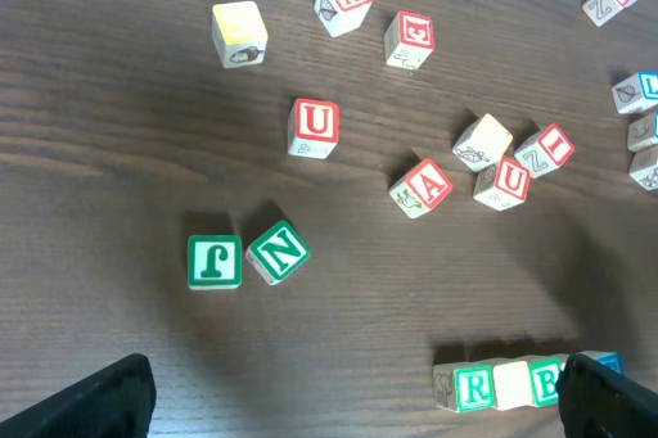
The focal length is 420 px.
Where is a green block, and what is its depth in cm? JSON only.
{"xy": [213, 269], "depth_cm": 24.7}
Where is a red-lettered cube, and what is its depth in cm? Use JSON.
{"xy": [314, 127], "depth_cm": 28.6}
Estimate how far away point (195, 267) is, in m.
0.24
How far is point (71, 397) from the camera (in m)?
0.07
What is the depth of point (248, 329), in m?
0.28
